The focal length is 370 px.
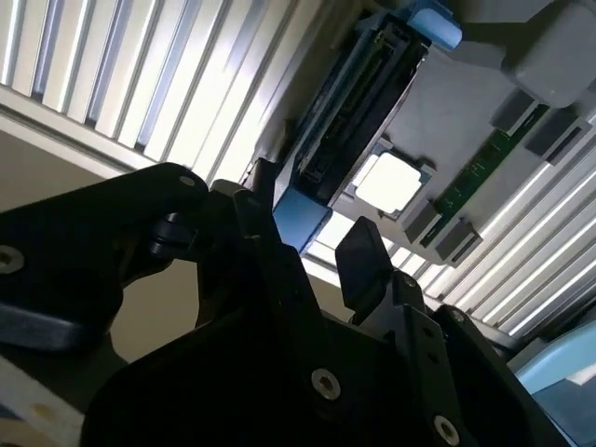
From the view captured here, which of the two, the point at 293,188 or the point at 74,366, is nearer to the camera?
the point at 74,366

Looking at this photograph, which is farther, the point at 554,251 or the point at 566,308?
the point at 566,308

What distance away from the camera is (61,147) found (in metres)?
0.297

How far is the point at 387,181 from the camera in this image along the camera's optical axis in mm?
287

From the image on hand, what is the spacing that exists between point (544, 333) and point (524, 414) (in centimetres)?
38.2

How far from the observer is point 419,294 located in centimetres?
11.6

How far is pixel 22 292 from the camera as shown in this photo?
0.196ft

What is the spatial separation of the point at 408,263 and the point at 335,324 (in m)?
0.279

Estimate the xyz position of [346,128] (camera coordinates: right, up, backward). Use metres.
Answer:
(0.019, 0.034, -0.135)

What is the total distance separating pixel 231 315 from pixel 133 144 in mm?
259

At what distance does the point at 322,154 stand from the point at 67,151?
25.5 cm

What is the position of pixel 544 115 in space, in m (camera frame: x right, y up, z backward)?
(0.180, 0.077, -0.265)

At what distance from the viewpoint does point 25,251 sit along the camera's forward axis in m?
0.066

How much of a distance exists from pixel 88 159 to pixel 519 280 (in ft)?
1.339

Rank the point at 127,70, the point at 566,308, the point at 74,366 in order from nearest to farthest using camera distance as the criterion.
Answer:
the point at 74,366, the point at 127,70, the point at 566,308

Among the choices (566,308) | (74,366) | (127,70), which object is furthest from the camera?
(566,308)

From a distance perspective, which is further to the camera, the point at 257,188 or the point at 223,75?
the point at 223,75

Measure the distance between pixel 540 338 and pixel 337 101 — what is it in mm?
372

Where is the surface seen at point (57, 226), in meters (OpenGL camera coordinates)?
(-0.048, -0.001, -0.074)

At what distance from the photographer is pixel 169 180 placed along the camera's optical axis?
0.339ft

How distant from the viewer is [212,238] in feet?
0.341

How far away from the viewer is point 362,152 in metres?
0.138

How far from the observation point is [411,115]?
272 mm
